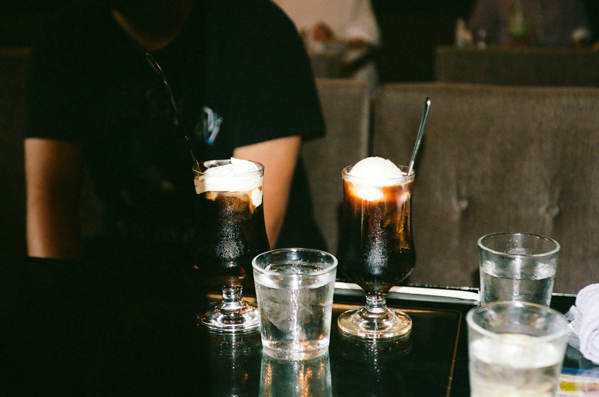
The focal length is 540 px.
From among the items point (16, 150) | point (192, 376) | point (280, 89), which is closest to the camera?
point (192, 376)

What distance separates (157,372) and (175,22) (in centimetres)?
86

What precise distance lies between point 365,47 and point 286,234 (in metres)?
2.66

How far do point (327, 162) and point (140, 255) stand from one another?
53 cm

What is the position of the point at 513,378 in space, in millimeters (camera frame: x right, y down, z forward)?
(170, 142, 432)

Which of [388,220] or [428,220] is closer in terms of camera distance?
[388,220]

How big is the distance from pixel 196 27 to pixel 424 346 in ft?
2.89

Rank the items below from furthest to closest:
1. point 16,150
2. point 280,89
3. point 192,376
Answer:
point 16,150 > point 280,89 > point 192,376

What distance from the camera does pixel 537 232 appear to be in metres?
1.27

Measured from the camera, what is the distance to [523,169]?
1242 millimetres

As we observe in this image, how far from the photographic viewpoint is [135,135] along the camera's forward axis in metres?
1.23

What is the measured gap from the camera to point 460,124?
4.13 ft

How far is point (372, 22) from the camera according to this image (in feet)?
12.4

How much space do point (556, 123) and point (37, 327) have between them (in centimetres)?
109

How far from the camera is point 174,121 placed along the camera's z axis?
122cm

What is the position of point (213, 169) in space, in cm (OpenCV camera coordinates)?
(-11, -4, 69)

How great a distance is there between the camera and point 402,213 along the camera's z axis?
26.2 inches

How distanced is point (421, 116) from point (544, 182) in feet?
1.04

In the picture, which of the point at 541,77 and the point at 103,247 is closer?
the point at 103,247

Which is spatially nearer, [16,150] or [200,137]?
[200,137]

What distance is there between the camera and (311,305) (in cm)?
58

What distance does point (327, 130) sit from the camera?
1421mm

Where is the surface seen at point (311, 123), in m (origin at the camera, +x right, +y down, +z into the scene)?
(0.03, -0.17, 1.20)
